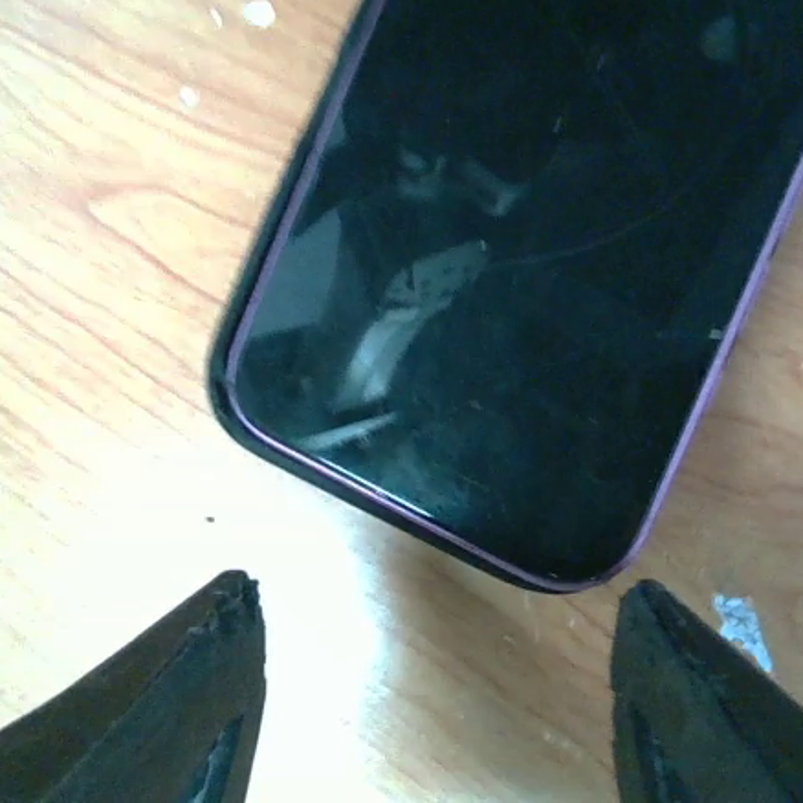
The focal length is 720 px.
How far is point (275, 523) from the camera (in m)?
0.13
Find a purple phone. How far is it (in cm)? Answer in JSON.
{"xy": [530, 215], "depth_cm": 10.8}
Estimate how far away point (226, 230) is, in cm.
13.5
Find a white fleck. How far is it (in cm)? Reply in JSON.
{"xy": [741, 624], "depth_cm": 10.9}
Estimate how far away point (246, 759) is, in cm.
9.0
